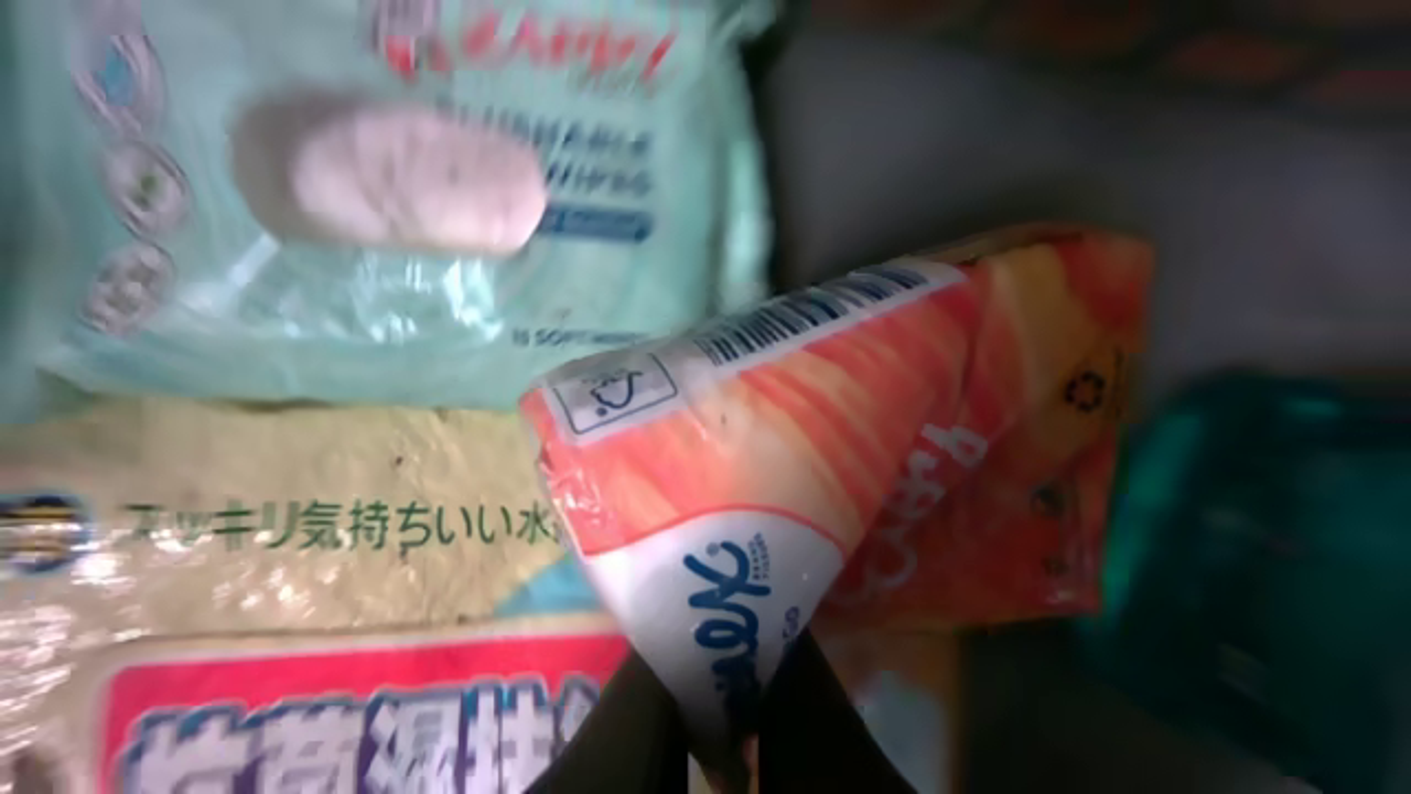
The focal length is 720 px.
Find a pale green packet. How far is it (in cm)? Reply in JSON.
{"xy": [208, 307], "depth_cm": 10.5}
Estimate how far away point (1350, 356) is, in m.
0.170
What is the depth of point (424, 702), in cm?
11.8
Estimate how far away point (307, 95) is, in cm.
10.5
